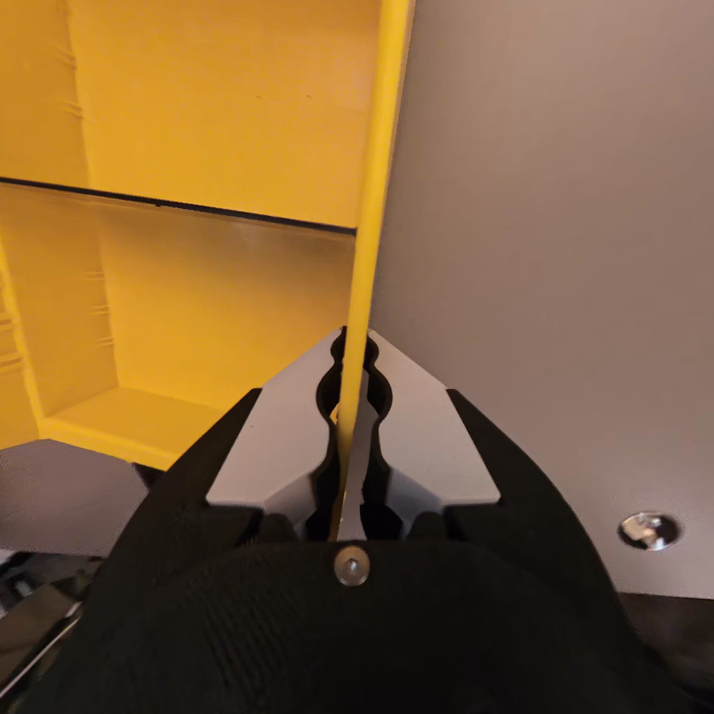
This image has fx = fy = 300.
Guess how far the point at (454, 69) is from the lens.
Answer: 14.0 cm
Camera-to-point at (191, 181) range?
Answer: 16.2 cm
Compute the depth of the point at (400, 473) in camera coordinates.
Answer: 6.9 cm
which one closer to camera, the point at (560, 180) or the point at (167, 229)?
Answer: the point at (560, 180)
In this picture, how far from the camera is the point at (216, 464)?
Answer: 7.2 cm
